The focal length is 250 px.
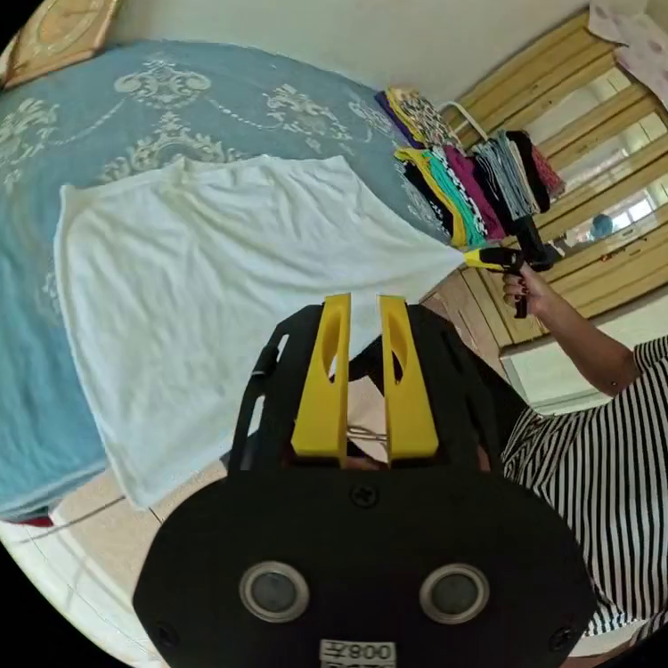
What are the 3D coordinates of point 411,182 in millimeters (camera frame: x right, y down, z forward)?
(347, -701, 981)

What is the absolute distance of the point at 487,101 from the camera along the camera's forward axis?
135.0cm

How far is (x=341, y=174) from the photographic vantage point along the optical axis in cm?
71.6

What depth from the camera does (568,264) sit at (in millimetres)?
1566

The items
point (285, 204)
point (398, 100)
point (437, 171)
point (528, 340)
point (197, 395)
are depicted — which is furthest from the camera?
point (528, 340)

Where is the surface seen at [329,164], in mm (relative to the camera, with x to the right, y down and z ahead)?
(-26, -552, 701)

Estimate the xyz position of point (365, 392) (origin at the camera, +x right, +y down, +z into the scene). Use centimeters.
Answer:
(18.8, 35.8, 150.0)

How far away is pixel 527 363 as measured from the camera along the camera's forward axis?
2.327 m

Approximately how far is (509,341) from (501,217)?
204.2cm

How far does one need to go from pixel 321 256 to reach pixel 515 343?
2959 mm

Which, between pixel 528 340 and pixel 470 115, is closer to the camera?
pixel 470 115

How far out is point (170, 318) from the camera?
0.384 metres

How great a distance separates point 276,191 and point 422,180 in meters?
0.753

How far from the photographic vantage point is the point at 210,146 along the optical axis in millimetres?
503

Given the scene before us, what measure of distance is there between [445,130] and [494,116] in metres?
0.894

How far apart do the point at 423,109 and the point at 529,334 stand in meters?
2.571

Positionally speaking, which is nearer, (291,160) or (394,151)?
(291,160)

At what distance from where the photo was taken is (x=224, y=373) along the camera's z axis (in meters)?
0.410

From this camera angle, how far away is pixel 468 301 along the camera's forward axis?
8.684 feet

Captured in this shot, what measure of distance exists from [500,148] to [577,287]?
5.339 feet

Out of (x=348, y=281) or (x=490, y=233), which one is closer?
(x=348, y=281)

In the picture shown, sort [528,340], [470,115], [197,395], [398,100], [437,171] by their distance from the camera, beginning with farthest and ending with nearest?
[528,340] → [470,115] → [398,100] → [437,171] → [197,395]

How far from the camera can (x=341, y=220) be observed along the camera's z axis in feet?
2.149
